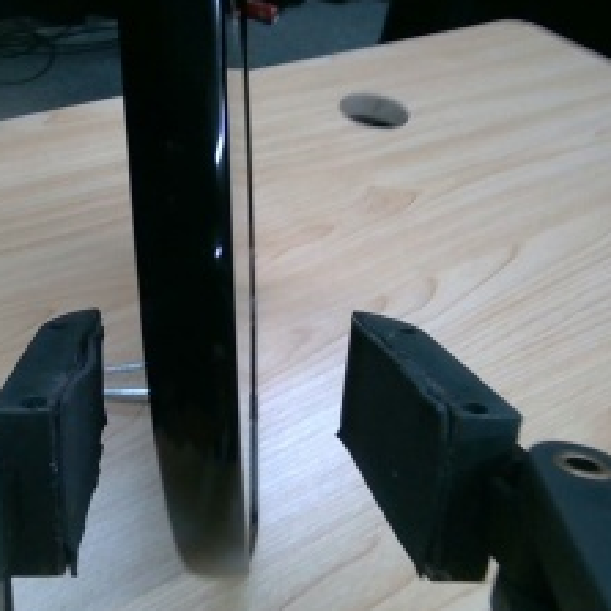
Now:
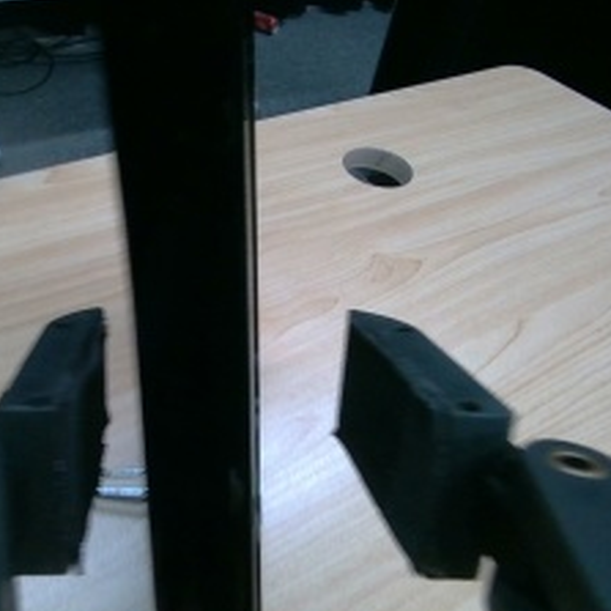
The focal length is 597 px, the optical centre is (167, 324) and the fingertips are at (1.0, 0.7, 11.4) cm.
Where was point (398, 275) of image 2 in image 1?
[394, 205]
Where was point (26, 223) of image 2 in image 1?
[26, 159]
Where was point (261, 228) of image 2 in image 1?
[257, 165]
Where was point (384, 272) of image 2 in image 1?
[380, 202]
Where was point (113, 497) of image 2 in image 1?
[116, 397]
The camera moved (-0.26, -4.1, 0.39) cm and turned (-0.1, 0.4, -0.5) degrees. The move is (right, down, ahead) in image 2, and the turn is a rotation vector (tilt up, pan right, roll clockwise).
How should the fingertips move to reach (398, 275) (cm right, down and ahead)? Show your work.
Same point in image 1: (394, 205)
Lens distortion: small
Without the rotation = (394, 205) rotated by (0.1, -0.4, 0.5) degrees = (390, 206)
Parallax in y = 206 - 275 = -69 px
Pixels from centre = 206 - 324 = -118 px
Depth = (focal length * move down - pixels from centre * move ahead) / parallax = (597 * (-4.1) - (-118) * 0.39) / (-69) = (-2447.7 - (-46.02)) / (-69) = -2401.68 / (-69) = 34.8 cm
Right of the camera = (x - centre x) * depth / focal length = (398 - 167) * 34.8 / 597 = 13.5 cm
Down from the camera = (y - centre y) * depth / focal length = (275 - 324) * 34.8 / 597 = -2.9 cm
Offset = (right, down, depth) - fingertips = (13.5, -2.9, 34.8) - (1.0, 0.7, 11.4) = (12.5, -3.6, 23.4) cm
Between the fingers? no
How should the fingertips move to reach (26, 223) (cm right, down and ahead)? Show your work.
Same point in image 1: (26, 159)
Lens distortion: small
Without the rotation = (26, 159) rotated by (0.1, -0.4, 0.5) degrees = (23, 156)
Parallax in y = 156 - 223 = -67 px
Pixels from centre = 156 - 324 = -168 px
Depth = (focal length * move down - pixels from centre * move ahead) / parallax = (597 * (-4.1) - (-168) * 0.39) / (-67) = (-2447.7 - (-65.52)) / (-67) = -2382.18 / (-67) = 35.6 cm
Right of the camera = (x - centre x) * depth / focal length = (26 - 167) * 35.6 / 597 = -8.4 cm
Down from the camera = (y - centre y) * depth / focal length = (223 - 324) * 35.6 / 597 = -6.0 cm
Offset = (right, down, depth) - fingertips = (-8.4, -6.0, 35.6) - (1.0, 0.7, 11.4) = (-9.4, -6.7, 24.2) cm
Between the fingers? no
